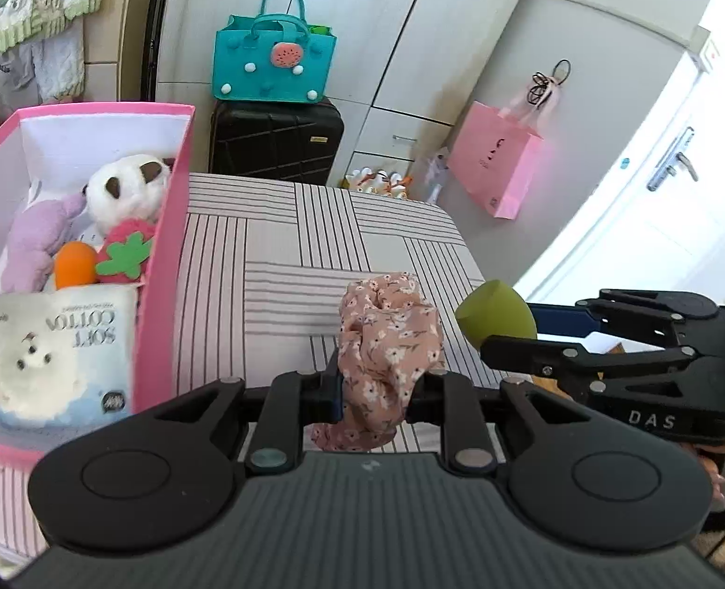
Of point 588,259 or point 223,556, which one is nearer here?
point 223,556

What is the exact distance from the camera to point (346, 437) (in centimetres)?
12.7

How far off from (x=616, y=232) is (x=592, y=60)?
0.481m

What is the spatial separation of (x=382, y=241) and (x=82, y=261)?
304mm

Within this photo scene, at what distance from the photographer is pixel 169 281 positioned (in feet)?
0.709

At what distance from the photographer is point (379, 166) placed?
1.257 metres

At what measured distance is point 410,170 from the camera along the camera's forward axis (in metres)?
1.285

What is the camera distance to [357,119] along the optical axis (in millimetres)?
1071

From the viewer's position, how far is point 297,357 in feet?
0.886

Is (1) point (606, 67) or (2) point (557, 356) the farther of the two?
(1) point (606, 67)

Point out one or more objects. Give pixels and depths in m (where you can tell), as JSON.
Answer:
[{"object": "pink cardboard box", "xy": [163, 277]}, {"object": "small orange sponge", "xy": [75, 265], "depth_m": 0.187}, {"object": "white soft-cotton tissue pack", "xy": [62, 347]}, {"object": "white panda plush", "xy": [128, 188], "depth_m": 0.224}, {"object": "striped bedcover", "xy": [283, 249], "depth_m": 0.334}, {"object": "lilac plush", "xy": [32, 239]}]

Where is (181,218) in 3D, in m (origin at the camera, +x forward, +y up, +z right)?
(0.268, 0.063, -0.156)

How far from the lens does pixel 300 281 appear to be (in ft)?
1.041

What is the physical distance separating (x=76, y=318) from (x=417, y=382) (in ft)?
0.696

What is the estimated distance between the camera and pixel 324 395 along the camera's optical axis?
4.16 inches

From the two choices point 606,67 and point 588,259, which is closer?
point 606,67

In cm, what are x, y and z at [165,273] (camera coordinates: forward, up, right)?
(19.5, 1.2, -12.3)

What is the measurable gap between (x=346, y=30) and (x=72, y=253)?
3.167ft
